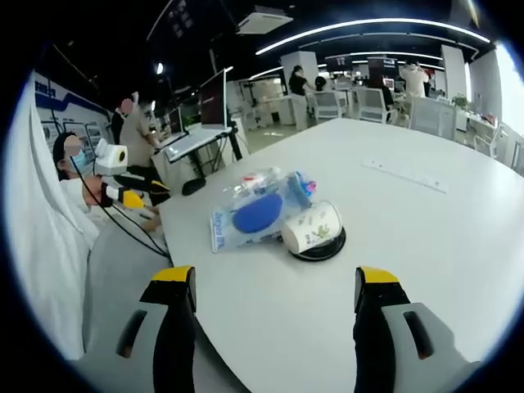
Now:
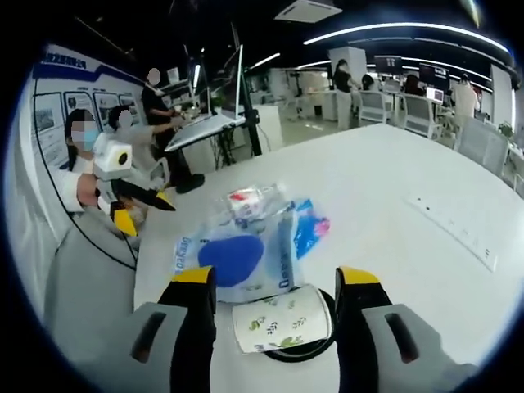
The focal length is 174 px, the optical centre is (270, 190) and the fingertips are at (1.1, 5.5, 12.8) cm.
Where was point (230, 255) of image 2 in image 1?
[259, 210]
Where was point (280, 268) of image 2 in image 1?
[297, 202]
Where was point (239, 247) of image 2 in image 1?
[265, 203]
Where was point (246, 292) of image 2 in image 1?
[280, 223]
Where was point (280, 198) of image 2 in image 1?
[278, 175]
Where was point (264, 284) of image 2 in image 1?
[291, 214]
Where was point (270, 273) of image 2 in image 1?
[292, 207]
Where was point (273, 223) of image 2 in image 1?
[282, 183]
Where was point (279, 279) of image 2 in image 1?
[299, 208]
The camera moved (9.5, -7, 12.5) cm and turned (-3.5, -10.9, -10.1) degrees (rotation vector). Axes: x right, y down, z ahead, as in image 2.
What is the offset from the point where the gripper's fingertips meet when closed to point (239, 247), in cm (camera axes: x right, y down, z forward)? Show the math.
In image 1: (265, 203)
Lens distortion: small
Without the rotation = (265, 203) rotated by (3.5, 10.9, 10.1) degrees = (297, 194)
Shift in x = 297 − 239 = 58 px
Pixels from centre = 297 − 270 = 27 px
Depth = (focal length × move right − pixels from centre × move ahead) / shift = (174 × 9.5 − 27 × 12.5) / 58 = (1653 − 337.5) / 58 = 1315.5 / 58 = 22.7 cm
Right of the camera ≈ -4.3 cm
Down from the camera ≈ 7.8 cm
Offset = (right, down, depth) − fingertips = (-4.3, 7.8, 22.7) − (1.1, 5.5, 12.8) = (-5.4, 2.3, 9.9) cm
Would the fingertips close on that exact spot? no
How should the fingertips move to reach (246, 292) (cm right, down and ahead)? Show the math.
In image 1: (280, 223)
Lens distortion: too large to triangulate
Depth by eye ≈ 17.3 cm
Right of the camera ≈ -2.9 cm
Down from the camera ≈ 11.7 cm
Offset = (right, down, depth) − fingertips = (-2.9, 11.7, 17.3) − (1.1, 5.5, 12.8) = (-4.0, 6.2, 4.5) cm
Would the fingertips close on that exact spot? no
